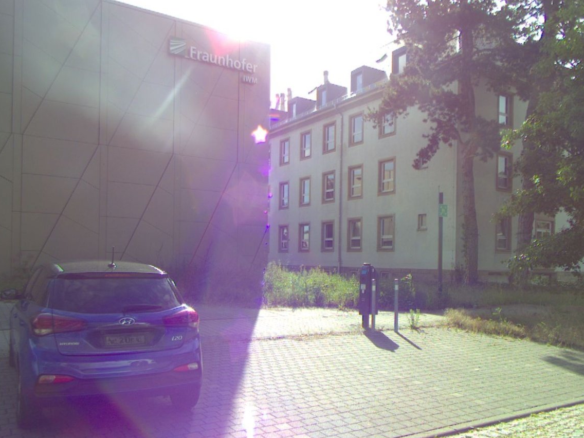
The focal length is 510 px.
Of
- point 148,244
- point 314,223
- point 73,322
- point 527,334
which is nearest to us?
point 73,322

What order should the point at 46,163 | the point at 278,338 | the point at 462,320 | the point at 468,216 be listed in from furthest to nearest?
1. the point at 468,216
2. the point at 46,163
3. the point at 462,320
4. the point at 278,338

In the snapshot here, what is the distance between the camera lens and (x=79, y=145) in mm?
17251

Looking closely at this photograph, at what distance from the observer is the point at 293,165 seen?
4096 centimetres

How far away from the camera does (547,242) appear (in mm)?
11679

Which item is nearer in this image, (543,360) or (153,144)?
(543,360)

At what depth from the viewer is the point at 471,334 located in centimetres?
1053

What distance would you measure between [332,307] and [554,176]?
20.3 feet

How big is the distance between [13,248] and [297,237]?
2601cm

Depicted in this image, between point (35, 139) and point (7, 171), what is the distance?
54.9 inches

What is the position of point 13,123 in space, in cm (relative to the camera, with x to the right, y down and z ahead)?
(-900, -295, 1609)

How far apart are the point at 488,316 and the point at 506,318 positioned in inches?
22.7

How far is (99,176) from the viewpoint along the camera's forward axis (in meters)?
17.5

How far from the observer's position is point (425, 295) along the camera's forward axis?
15652 mm

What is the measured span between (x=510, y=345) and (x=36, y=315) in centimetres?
817

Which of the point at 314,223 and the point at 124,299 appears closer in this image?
the point at 124,299

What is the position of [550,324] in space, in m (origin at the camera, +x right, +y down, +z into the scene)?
(5.27, 2.08, 10.54)

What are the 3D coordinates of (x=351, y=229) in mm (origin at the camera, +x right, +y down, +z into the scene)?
(4213, 754, 36238)

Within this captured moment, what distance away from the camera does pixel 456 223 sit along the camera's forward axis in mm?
28127

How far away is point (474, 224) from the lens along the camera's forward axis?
95.1ft

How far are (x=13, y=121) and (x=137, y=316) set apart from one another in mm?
14372

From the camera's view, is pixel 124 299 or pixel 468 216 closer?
pixel 124 299

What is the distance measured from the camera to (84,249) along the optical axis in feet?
56.1
